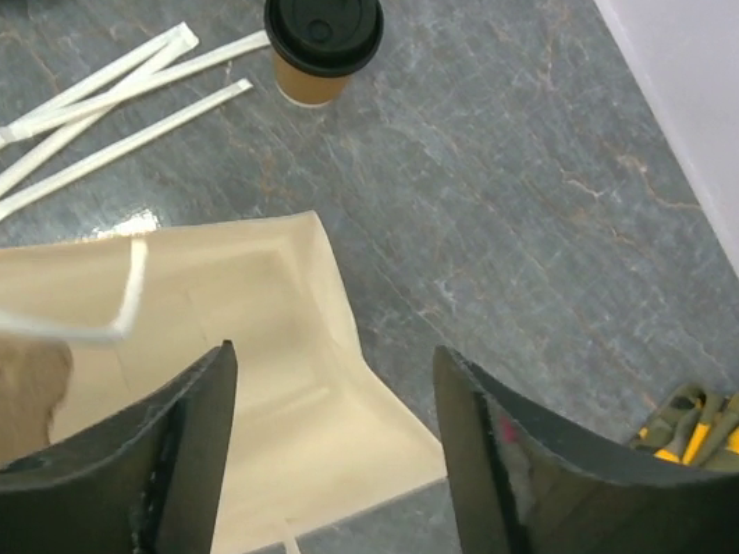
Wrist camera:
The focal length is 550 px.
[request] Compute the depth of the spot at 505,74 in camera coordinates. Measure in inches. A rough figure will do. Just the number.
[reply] 21
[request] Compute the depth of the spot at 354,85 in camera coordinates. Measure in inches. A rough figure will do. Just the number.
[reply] 20
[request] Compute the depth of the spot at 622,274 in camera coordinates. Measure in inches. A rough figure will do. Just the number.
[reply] 22
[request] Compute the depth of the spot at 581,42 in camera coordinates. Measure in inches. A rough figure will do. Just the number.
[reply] 22
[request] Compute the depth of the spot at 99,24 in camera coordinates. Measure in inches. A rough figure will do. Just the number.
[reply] 18
